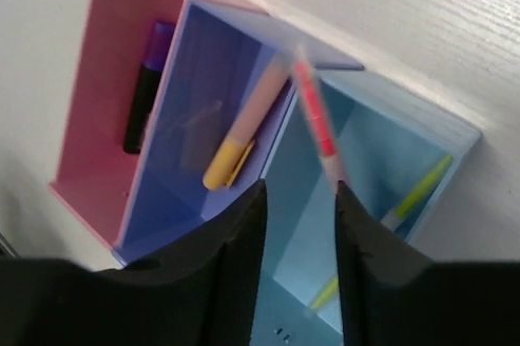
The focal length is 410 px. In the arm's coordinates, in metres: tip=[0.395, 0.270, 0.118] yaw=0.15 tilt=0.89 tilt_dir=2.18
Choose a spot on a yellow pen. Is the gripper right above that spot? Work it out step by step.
Yellow pen: pixel (418, 186)
Spot straight below the gripper: (390, 156)
Error right in the image: about 0.016 m
Error up in the image: about -0.016 m
Image right, in the arm's axes = (cos(yaw), sin(yaw)) = (cos(0.15), sin(0.15)) = (0.989, 0.149)
Image up, in the arm's axes = (-sin(yaw), cos(yaw)) = (-0.149, 0.989)
Move = error right * image right + error up * image up = 0.016 * (0.989, 0.149) + (-0.016) * (-0.149, 0.989) = (0.018, -0.013) m
Target = tip + move = (0.395, 0.270) + (0.018, -0.013) = (0.413, 0.257) m
Length of the move = sqrt(0.018^2 + (-0.013)^2) = 0.022 m
Lined up (within 0.02 m)? 0.022 >= 0.02, so no
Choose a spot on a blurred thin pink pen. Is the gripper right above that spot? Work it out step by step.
Blurred thin pink pen: pixel (315, 112)
Spot straight below the gripper: (390, 156)
Error right in the image: about -0.005 m
Error up in the image: about 0.028 m
Image right, in the arm's axes = (cos(yaw), sin(yaw)) = (cos(0.15), sin(0.15)) = (0.989, 0.149)
Image up, in the arm's axes = (-sin(yaw), cos(yaw)) = (-0.149, 0.989)
Move = error right * image right + error up * image up = -0.005 * (0.989, 0.149) + 0.028 * (-0.149, 0.989) = (-0.009, 0.027) m
Target = tip + move = (0.395, 0.270) + (-0.009, 0.027) = (0.386, 0.297) m
Length of the move = sqrt((-0.009)^2 + 0.027^2) = 0.028 m
Lined up (within 0.02 m)? 0.028 >= 0.02, so no
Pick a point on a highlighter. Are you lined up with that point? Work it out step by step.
Highlighter: pixel (244, 133)
Spot straight below the gripper: (390, 156)
Error right in the image: about -0.090 m
Error up in the image: about 0.011 m
Image right, in the arm's axes = (cos(yaw), sin(yaw)) = (cos(0.15), sin(0.15)) = (0.989, 0.149)
Image up, in the arm's axes = (-sin(yaw), cos(yaw)) = (-0.149, 0.989)
Move = error right * image right + error up * image up = -0.090 * (0.989, 0.149) + 0.011 * (-0.149, 0.989) = (-0.091, -0.003) m
Target = tip + move = (0.395, 0.270) + (-0.091, -0.003) = (0.304, 0.267) m
Length of the move = sqrt((-0.091)^2 + (-0.003)^2) = 0.091 m
Lined up (within 0.02 m)? 0.091 >= 0.02, so no
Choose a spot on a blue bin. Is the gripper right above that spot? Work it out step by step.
Blue bin: pixel (191, 96)
Spot straight below the gripper: (390, 156)
Error right in the image: about -0.102 m
Error up in the image: about 0.033 m
Image right, in the arm's axes = (cos(yaw), sin(yaw)) = (cos(0.15), sin(0.15)) = (0.989, 0.149)
Image up, in the arm's axes = (-sin(yaw), cos(yaw)) = (-0.149, 0.989)
Move = error right * image right + error up * image up = -0.102 * (0.989, 0.149) + 0.033 * (-0.149, 0.989) = (-0.106, 0.017) m
Target = tip + move = (0.395, 0.270) + (-0.106, 0.017) = (0.289, 0.287) m
Length of the move = sqrt((-0.106)^2 + 0.017^2) = 0.107 m
Lined up (within 0.02 m)? 0.107 >= 0.02, so no
